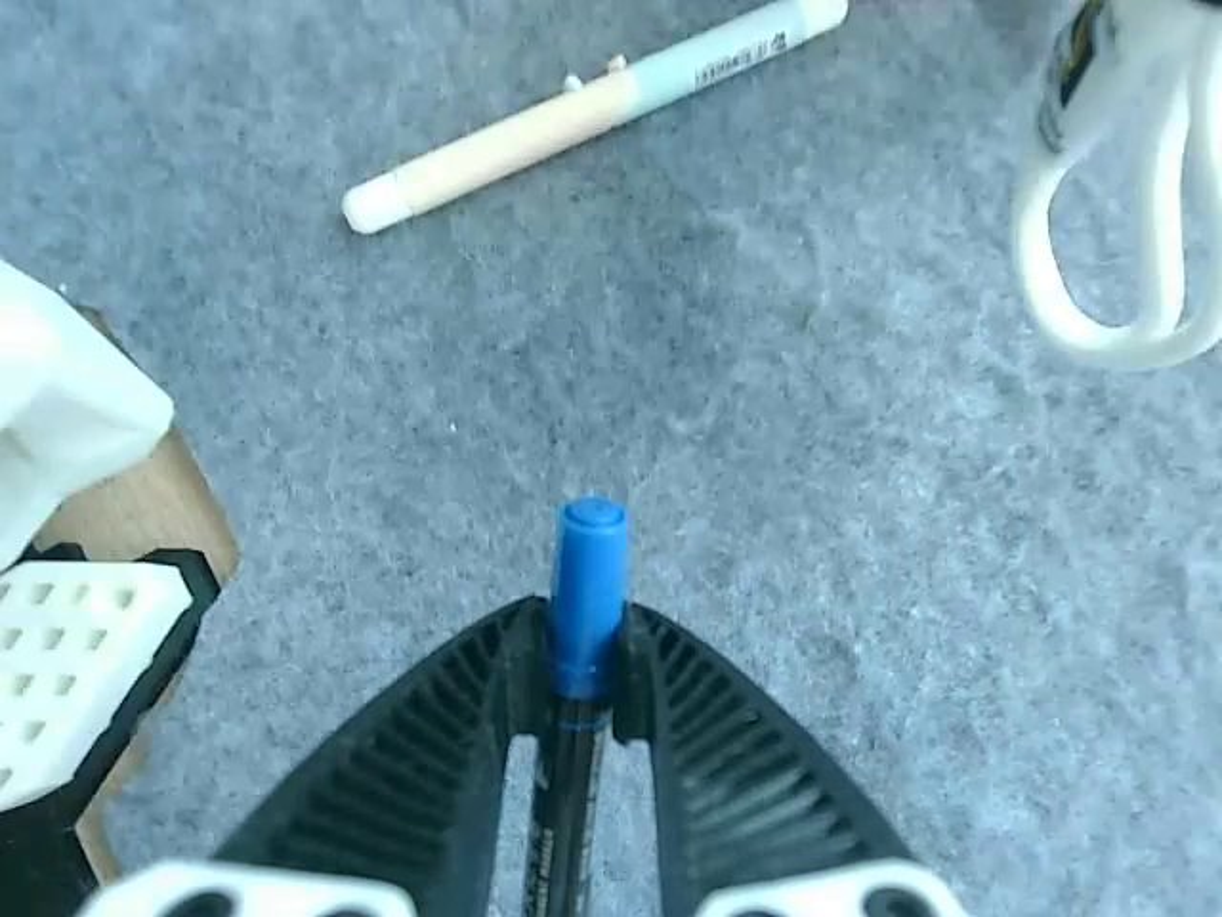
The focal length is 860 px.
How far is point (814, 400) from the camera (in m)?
0.217
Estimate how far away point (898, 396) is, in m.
0.218
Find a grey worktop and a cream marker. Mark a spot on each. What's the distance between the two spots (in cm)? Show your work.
Grey worktop: pixel (820, 480), depth ≈ 21.3 cm
Cream marker: pixel (592, 115), depth ≈ 21.6 cm
Offset in the image plane ≈ 10.7 cm
Depth offset = 21.6 - 21.3 = 0.3 cm
Straight-line distance = sqrt(offset in the image plane^2 + depth offset^2) = sqrt(10.7^2 + 0.3^2) = 10.7 cm
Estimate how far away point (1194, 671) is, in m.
0.209
